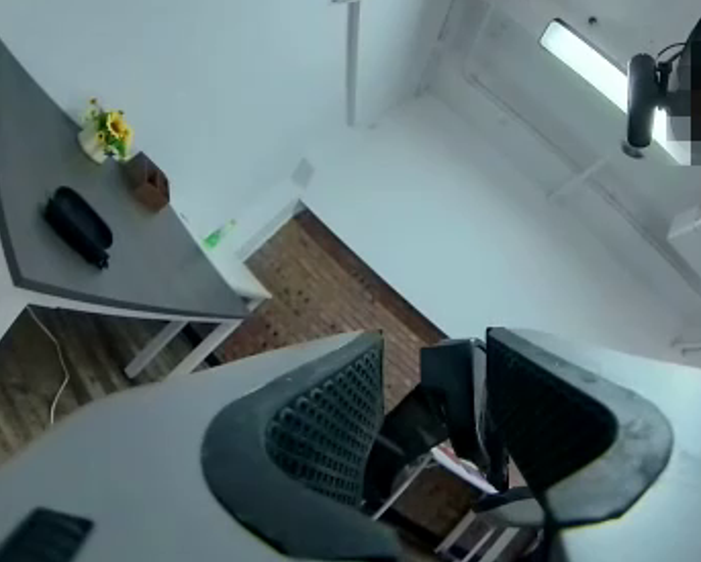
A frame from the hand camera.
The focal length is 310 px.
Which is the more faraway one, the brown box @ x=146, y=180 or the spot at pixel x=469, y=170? spot at pixel x=469, y=170
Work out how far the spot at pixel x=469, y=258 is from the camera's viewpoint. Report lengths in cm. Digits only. 246
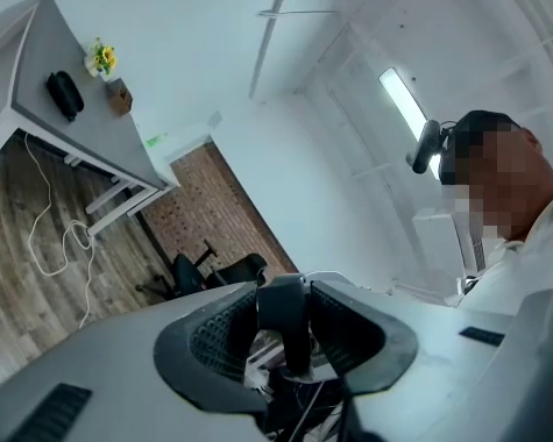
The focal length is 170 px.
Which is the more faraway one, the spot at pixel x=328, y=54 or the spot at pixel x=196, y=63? spot at pixel x=328, y=54
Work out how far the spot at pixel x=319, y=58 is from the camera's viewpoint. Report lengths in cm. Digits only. 175
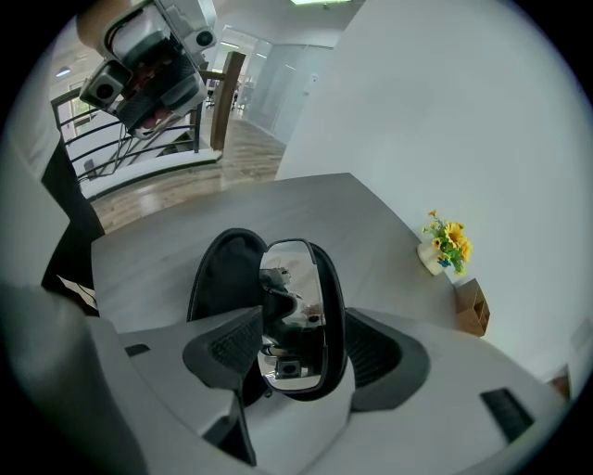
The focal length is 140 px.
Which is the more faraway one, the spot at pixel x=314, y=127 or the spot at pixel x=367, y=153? spot at pixel x=314, y=127
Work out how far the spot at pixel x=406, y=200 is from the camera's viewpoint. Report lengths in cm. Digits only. 49
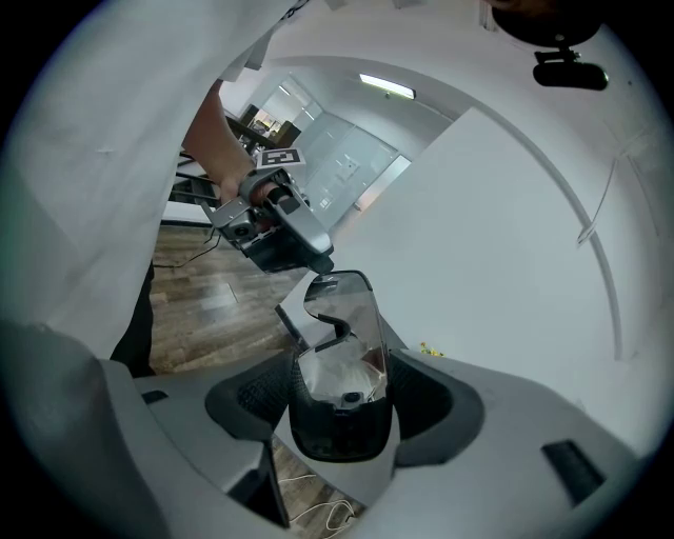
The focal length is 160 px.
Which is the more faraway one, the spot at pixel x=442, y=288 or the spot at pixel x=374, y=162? spot at pixel x=374, y=162
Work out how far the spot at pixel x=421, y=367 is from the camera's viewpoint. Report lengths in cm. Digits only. 6
